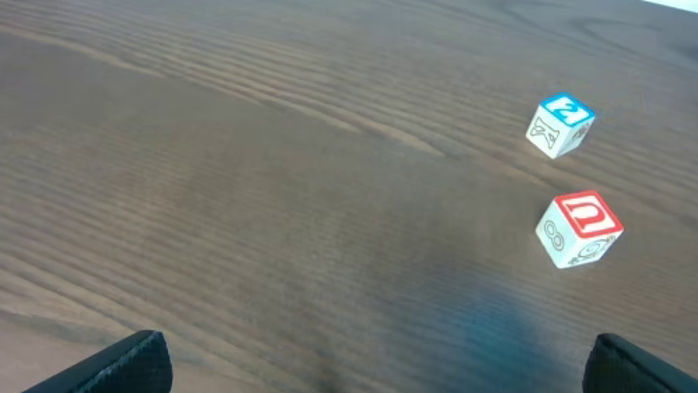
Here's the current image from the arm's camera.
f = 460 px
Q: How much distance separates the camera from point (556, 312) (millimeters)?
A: 238 millimeters
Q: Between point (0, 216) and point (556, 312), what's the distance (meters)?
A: 0.311 meters
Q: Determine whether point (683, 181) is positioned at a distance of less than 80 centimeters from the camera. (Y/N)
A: Y
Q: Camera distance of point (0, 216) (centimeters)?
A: 26.2 centimeters
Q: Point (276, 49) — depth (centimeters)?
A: 38.5 centimeters
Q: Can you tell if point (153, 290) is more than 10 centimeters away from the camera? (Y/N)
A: Y
